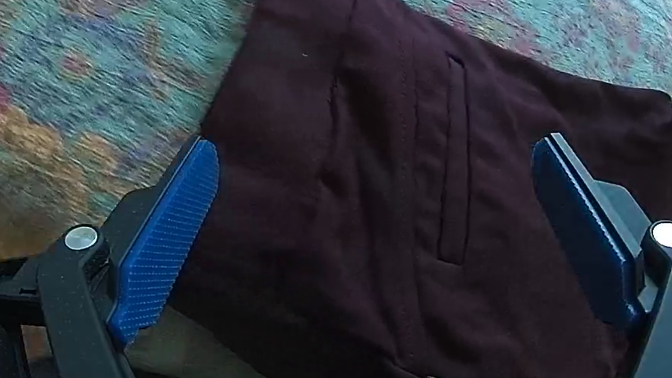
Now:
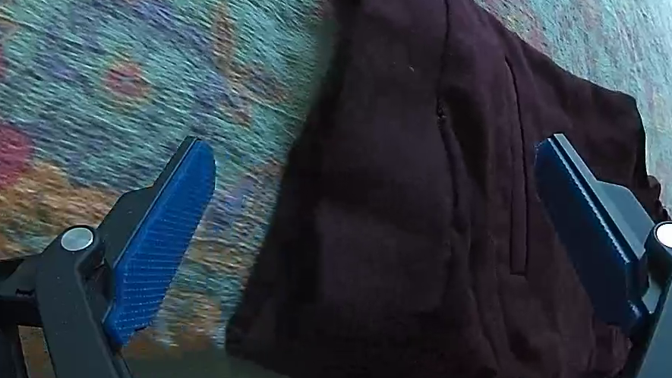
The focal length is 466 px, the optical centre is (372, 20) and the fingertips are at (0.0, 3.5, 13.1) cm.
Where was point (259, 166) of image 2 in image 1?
[169, 130]
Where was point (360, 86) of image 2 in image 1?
[248, 68]
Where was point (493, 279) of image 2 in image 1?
[406, 260]
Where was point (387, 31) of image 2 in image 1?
[280, 25]
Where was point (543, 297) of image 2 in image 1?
[490, 293]
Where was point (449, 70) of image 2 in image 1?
[347, 56]
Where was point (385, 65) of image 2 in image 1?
[275, 52]
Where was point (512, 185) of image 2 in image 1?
[444, 171]
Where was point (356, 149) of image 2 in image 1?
[244, 118]
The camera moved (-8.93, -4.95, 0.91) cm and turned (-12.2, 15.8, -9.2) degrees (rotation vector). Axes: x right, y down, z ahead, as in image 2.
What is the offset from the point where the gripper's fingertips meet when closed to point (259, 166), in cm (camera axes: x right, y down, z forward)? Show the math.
In image 1: (169, 130)
Lens distortion: too large to triangulate
Depth ~ 12.9 cm
Right of the camera ~ -3.3 cm
Down from the camera ~ 4.3 cm
From the fingertips = (right, down, depth) - fingertips = (-3.3, 4.3, 12.9) - (0.0, 3.5, 13.1) = (-3.3, 0.8, -0.2) cm
Would the fingertips close on that exact spot? maybe
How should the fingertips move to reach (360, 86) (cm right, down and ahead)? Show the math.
In image 1: (248, 68)
Lens distortion: small
Without the rotation = (248, 68) rotated by (12.2, -15.8, 9.2) degrees = (95, -67)
Shift in x = 95 - 360 = -265 px
Pixels from centre = 95 - 372 = -277 px
Depth = (focal length * move right - pixels from centre * move ahead) / shift = (466 * (-8.93) - (-277) * 0.91) / (-265) = (-4161.38 - (-252.07)) / (-265) = -3909.31 / (-265) = 14.8 cm
Right of the camera = (x - centre x) * depth / focal length = (360 - 372) * 14.8 / 466 = -0.4 cm
Down from the camera = (y - centre y) * depth / focal length = (86 - 20) * 14.8 / 466 = 2.1 cm
From the fingertips = (right, down, depth) - fingertips = (-0.4, 2.1, 14.8) - (0.0, 3.5, 13.1) = (-0.4, -1.4, 1.7) cm
Would the fingertips close on that exact spot? no
